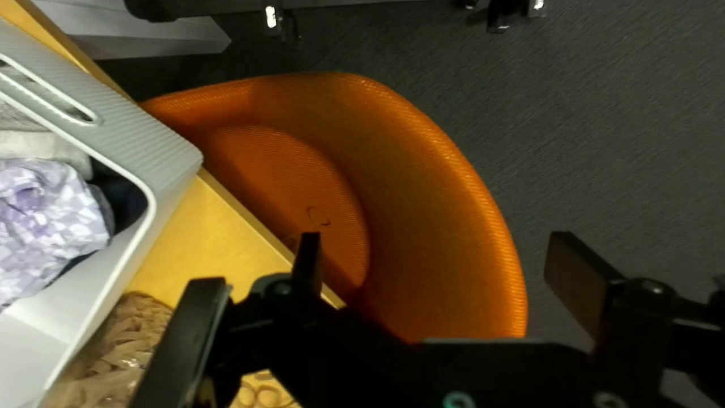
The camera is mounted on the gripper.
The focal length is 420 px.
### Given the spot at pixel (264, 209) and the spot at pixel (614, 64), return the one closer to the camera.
The spot at pixel (264, 209)

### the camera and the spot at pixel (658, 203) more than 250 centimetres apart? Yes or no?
No

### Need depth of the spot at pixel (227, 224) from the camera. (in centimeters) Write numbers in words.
Fifty-three centimetres

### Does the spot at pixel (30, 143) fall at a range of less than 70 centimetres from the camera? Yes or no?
Yes

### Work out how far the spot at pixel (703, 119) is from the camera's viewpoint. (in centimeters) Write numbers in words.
One hundred twenty-one centimetres

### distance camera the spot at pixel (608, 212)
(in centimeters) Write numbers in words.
One hundred thirty-two centimetres

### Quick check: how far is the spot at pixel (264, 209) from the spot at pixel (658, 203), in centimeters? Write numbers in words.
One hundred twenty-two centimetres

